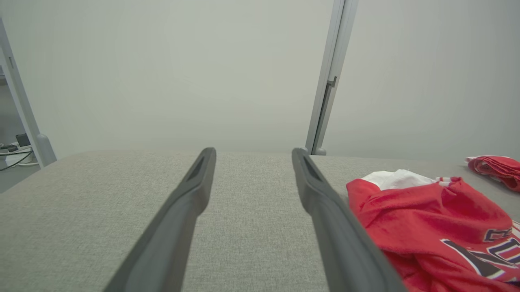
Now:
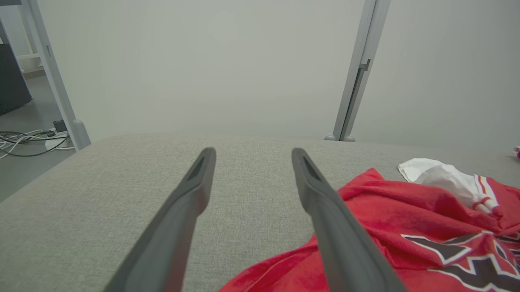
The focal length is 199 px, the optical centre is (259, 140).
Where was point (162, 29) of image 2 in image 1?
[133, 43]
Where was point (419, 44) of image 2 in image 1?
[380, 63]
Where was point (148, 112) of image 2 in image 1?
[118, 126]
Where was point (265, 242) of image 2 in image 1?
[225, 263]
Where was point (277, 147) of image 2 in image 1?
[246, 163]
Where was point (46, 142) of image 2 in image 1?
[7, 158]
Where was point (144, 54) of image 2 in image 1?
[115, 68]
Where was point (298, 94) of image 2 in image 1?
[271, 109]
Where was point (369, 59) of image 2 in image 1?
[335, 76]
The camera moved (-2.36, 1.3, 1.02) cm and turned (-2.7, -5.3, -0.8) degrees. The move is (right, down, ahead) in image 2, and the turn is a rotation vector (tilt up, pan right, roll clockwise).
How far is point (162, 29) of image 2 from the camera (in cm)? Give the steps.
Match in image 1: (133, 43)
Lens distortion: small
Corrected for the turn = (133, 43) rotated by (2.7, 5.3, 0.8) degrees = (156, 35)
Parallax in x = 156 - 162 = -6 px, too small to triangulate
Depth ≈ 57.6 cm
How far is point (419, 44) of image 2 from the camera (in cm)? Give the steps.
Match in image 1: (380, 63)
Lens distortion: too large to triangulate
Depth ≈ 55.5 cm
